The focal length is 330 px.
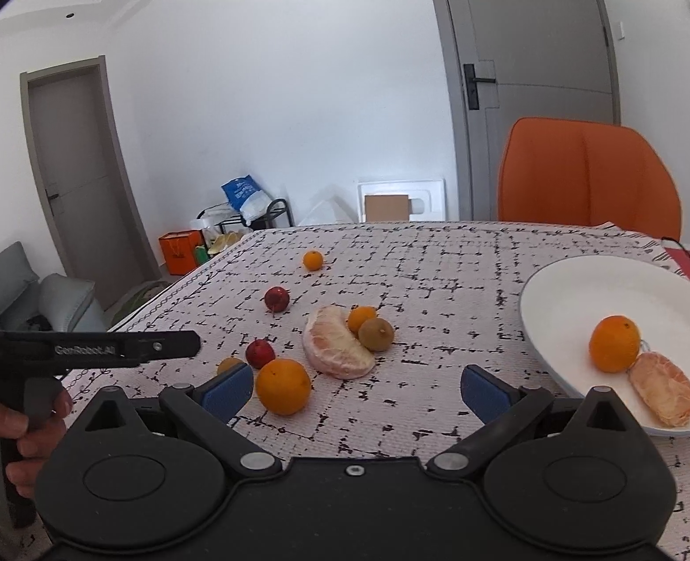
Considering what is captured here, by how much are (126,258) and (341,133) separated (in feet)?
6.575

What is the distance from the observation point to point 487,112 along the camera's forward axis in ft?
4.335

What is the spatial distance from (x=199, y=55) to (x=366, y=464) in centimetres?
240.0

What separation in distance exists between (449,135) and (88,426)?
169.3 cm

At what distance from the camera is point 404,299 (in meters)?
0.308

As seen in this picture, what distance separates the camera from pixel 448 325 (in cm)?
26.4

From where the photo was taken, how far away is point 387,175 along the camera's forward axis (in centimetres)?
168.1

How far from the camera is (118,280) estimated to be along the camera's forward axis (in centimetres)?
225.6

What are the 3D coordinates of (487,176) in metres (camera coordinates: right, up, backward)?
(0.701, 0.519, -1.472)

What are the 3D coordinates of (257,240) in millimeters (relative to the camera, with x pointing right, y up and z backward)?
(-151, 69, -555)

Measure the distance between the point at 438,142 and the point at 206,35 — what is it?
5.357 ft

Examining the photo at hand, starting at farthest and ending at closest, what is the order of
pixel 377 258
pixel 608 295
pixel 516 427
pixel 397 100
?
pixel 397 100 > pixel 377 258 > pixel 608 295 > pixel 516 427

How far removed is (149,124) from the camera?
202.5 cm

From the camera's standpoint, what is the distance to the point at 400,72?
138.2cm

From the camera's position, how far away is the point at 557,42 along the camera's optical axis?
990 mm

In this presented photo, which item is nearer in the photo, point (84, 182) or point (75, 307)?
point (75, 307)

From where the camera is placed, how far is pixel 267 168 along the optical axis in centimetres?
191.9

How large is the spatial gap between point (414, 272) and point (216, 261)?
318mm

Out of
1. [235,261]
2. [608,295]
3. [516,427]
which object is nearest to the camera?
[516,427]

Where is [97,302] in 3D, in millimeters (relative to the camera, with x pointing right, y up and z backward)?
(-1261, -104, -1327)

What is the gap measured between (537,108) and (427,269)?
4.681ft

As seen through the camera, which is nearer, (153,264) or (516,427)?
(516,427)

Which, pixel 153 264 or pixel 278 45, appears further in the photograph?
pixel 153 264
